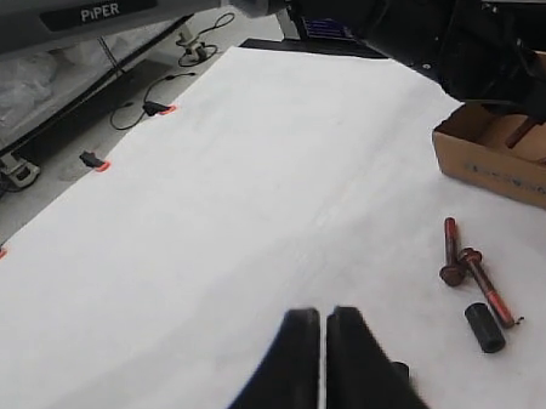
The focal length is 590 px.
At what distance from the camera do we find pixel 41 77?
257.2 centimetres

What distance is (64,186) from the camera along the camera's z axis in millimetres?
2393

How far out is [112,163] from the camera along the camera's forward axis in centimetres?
82.2

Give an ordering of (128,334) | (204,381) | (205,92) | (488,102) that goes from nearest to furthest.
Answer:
(488,102) < (204,381) < (128,334) < (205,92)

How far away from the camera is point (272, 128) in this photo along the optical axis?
73.9 centimetres

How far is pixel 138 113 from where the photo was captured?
2.625m

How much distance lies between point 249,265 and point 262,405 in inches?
19.57

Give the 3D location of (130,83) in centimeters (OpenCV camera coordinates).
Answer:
(-67.9, -58.2, 289.0)

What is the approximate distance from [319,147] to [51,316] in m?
0.331

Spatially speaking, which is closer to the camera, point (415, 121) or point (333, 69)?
point (415, 121)

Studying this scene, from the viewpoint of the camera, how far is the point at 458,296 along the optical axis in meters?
0.463

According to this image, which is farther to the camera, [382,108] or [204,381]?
[382,108]

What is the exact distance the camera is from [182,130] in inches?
32.09

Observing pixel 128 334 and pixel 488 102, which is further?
pixel 128 334

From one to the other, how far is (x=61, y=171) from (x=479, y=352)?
230.7 centimetres

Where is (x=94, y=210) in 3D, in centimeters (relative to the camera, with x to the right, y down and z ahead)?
(-21.8, 0.7, 75.0)

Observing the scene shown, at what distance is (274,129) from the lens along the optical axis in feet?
2.410

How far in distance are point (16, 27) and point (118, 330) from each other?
321mm

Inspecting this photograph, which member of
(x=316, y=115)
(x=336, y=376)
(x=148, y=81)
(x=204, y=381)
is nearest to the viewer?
(x=336, y=376)

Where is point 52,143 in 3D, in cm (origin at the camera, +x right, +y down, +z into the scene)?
(-96.5, -27.0, 270.5)

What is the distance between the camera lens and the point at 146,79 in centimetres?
285.5

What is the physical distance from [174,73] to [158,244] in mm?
2251

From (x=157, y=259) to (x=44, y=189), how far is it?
195.2 centimetres
